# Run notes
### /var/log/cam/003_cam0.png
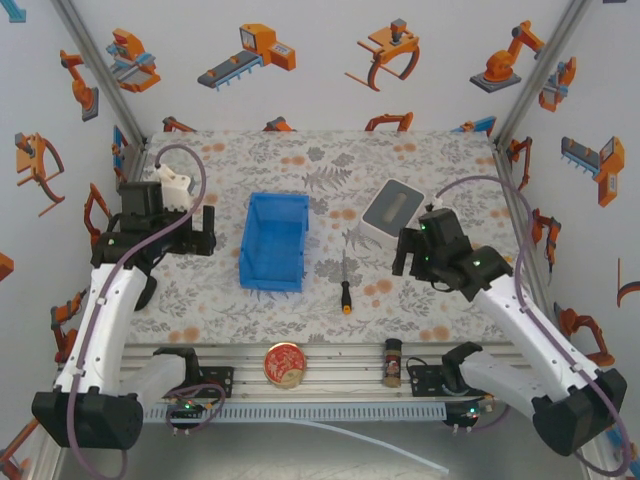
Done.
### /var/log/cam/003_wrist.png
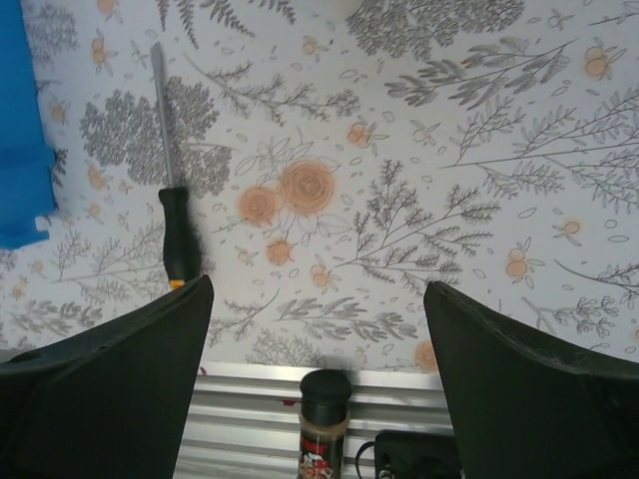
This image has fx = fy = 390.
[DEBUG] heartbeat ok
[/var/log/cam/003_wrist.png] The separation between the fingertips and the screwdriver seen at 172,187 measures 0.195 m.
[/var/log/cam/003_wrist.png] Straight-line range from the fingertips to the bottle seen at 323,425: 0.190 m.
